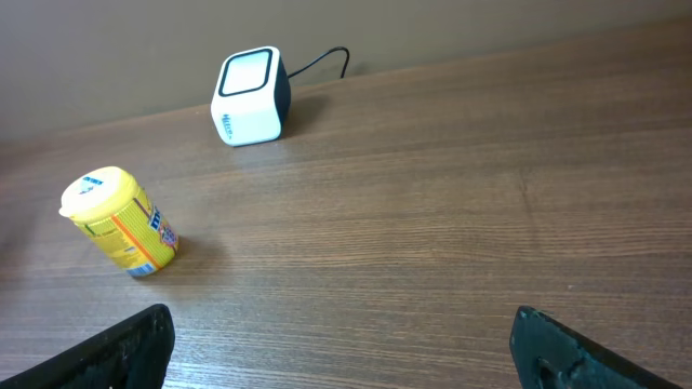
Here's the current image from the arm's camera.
Along its longest axis, the yellow canister measures 100 mm.
For the yellow canister, the width is 61 mm.
In this image, the depth of the yellow canister is roughly 276 mm.
